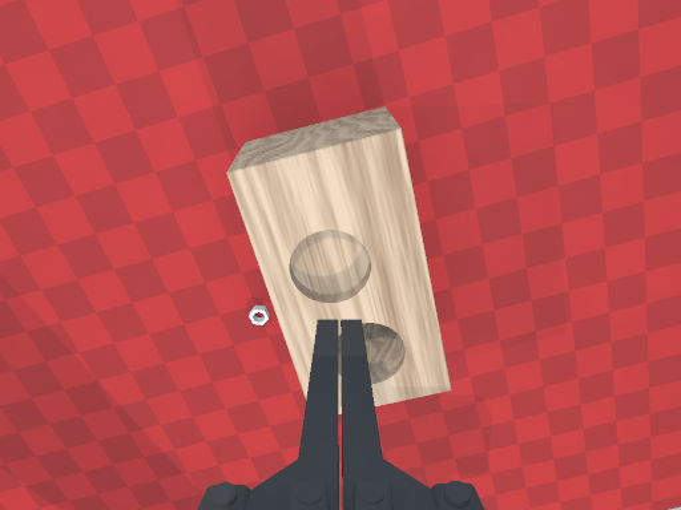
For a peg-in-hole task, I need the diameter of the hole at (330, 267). 35 mm
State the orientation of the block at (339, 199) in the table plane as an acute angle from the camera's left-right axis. 76°
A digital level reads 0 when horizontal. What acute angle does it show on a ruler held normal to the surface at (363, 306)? 90°
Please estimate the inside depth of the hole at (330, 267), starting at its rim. 8 mm
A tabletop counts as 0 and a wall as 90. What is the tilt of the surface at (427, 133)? 0°
